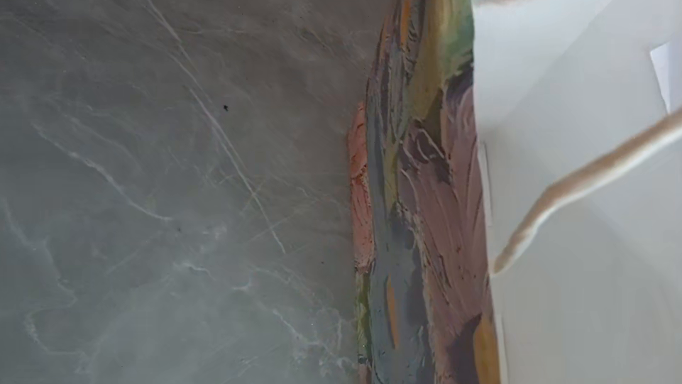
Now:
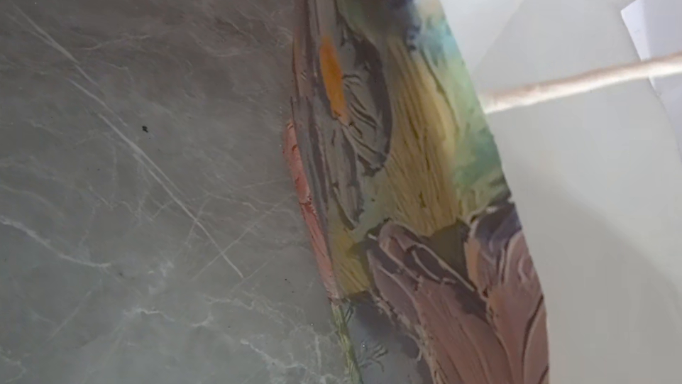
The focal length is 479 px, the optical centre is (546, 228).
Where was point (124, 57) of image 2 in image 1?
[220, 45]
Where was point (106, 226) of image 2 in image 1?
[175, 185]
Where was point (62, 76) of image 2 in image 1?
[166, 50]
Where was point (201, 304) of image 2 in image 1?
[243, 270]
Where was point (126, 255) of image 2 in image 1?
[187, 214]
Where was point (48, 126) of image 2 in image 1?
[144, 90]
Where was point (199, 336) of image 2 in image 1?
[236, 299]
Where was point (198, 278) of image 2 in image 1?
[245, 246]
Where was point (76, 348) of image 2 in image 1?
[125, 289]
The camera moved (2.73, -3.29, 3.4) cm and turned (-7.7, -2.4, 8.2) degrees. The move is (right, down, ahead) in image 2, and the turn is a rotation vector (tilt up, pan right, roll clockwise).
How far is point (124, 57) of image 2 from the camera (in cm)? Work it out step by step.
Same point in image 1: (220, 45)
Lens distortion: small, but non-square pixels can throw off triangulation
Depth: about 29.3 cm
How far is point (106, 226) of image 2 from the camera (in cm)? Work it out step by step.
Same point in image 1: (175, 185)
Lens distortion: small
With the camera's turn undone = (175, 185) rotated by (7.7, 2.4, -8.2) degrees = (195, 173)
Disparity in x = 195 - 106 = 89 px
Pixels from centre = 195 - 546 = -351 px
Depth = (focal length * move right - pixels from centre * move ahead) / disparity = (479 * 2.73 - (-351) * 3.4) / 89 = (1307.67 - (-1193.4)) / 89 = 2501.07 / 89 = 28.1 cm
